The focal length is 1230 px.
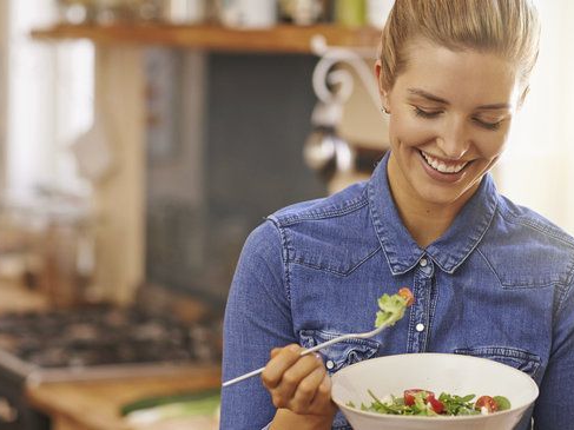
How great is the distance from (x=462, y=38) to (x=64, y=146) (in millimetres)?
3740

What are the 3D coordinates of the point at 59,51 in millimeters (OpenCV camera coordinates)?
(-953, -686, 5152)

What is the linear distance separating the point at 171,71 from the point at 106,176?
60 cm

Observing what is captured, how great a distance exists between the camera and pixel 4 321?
3.75 metres

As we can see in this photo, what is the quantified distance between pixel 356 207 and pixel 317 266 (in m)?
0.09

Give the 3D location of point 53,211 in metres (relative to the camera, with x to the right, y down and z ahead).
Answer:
(-0.83, -0.01, 4.39)

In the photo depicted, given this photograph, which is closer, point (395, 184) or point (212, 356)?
point (395, 184)

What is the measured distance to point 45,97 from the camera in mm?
5340

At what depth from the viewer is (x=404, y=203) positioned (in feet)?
4.36

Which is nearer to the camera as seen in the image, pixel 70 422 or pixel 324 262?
pixel 324 262

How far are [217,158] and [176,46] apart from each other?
38cm

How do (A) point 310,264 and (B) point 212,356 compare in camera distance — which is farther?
(B) point 212,356

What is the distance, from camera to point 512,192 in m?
2.37

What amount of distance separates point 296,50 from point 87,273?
1501 millimetres

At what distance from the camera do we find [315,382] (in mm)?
1137

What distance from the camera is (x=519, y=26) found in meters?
1.19

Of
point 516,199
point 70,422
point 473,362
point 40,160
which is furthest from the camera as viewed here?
point 40,160

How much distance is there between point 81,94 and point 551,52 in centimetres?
305

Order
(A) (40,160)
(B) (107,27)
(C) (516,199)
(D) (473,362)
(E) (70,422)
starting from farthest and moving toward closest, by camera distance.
1. (A) (40,160)
2. (B) (107,27)
3. (E) (70,422)
4. (C) (516,199)
5. (D) (473,362)

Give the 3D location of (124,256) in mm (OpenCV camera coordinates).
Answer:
(-555, 141, 4199)

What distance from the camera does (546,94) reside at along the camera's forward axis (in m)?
2.40

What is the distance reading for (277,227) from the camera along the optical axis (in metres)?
1.32

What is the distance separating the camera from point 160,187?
3956 mm
